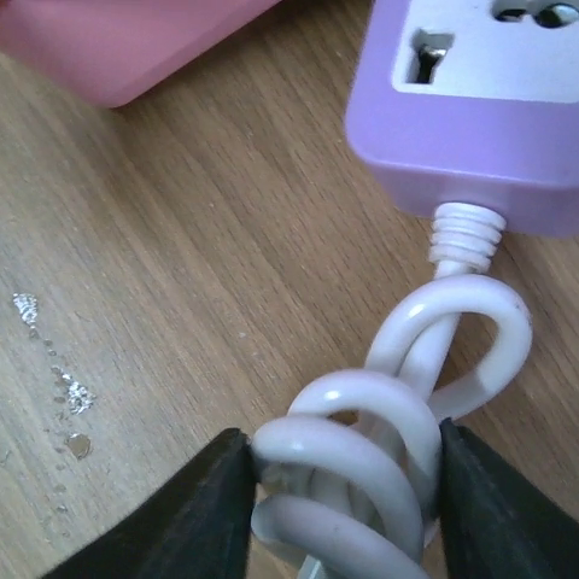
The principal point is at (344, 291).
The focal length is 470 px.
Q1. Where is the plug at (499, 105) located with respect to the camera? Answer as x, y, z in inches, with axes x right, y down, z forward.
A1. (1.0, -1.2, 3.0)

